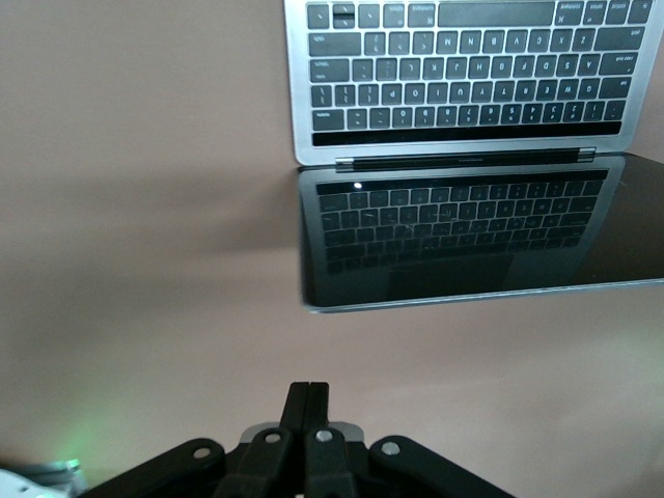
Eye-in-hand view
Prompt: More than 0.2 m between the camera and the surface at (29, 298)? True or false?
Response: true

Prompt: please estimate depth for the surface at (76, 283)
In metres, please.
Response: 0.368

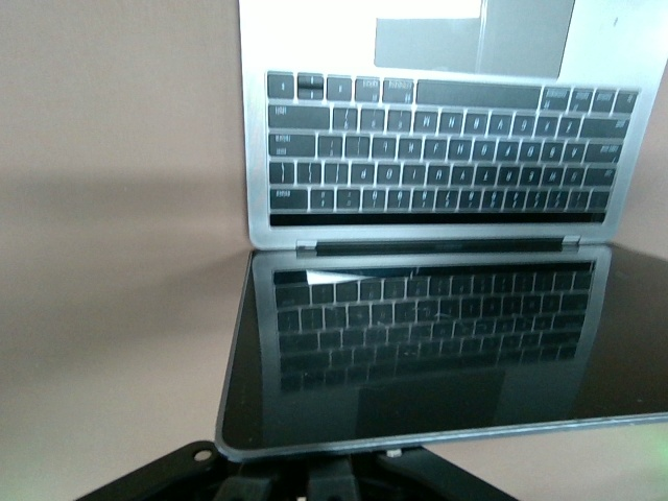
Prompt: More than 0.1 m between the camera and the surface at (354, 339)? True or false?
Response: true

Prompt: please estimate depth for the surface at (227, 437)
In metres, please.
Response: 0.113

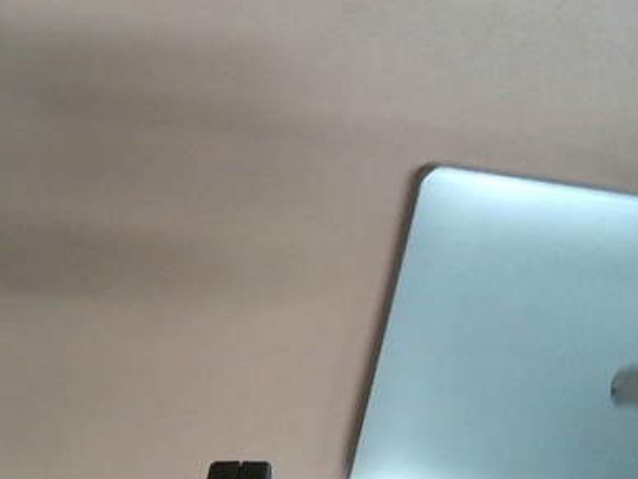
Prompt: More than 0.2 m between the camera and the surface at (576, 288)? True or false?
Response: true

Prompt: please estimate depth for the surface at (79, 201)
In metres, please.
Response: 0.313

